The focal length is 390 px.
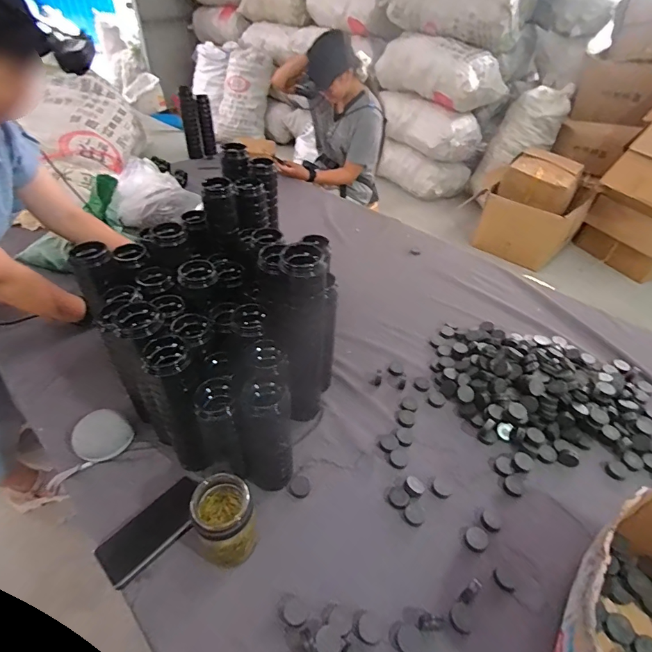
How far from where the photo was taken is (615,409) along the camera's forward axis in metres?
0.796

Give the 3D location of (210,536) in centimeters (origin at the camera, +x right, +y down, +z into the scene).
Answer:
(-14.5, 26.3, 48.6)

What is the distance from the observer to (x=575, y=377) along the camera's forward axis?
2.619ft

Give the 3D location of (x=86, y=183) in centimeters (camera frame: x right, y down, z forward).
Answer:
(-80.1, -47.8, 130.2)

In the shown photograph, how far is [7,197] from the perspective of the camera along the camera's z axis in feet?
2.603

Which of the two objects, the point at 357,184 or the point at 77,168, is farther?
the point at 357,184

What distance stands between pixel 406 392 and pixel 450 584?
35.4 centimetres

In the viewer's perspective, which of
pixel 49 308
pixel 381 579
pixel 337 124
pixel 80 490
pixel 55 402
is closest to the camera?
pixel 381 579

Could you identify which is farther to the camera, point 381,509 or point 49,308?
point 49,308

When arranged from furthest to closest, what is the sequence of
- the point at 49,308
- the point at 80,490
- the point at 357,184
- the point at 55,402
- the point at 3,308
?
1. the point at 357,184
2. the point at 80,490
3. the point at 3,308
4. the point at 49,308
5. the point at 55,402

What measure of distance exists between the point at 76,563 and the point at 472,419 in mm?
1280

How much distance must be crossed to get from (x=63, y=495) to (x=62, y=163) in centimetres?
109.2

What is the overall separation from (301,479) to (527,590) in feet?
1.197

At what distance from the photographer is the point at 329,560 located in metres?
0.573

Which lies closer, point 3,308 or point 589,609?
point 589,609

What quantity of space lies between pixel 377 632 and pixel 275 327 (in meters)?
0.440

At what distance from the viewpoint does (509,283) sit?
115.9cm

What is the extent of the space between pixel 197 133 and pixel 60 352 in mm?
1300

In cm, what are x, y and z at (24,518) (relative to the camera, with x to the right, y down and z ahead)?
(-93.6, 59.9, 121.0)

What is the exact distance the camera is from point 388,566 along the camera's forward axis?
57.0 cm

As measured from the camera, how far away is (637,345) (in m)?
0.965

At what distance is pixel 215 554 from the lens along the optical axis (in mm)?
528

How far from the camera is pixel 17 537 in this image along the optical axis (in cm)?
119.1
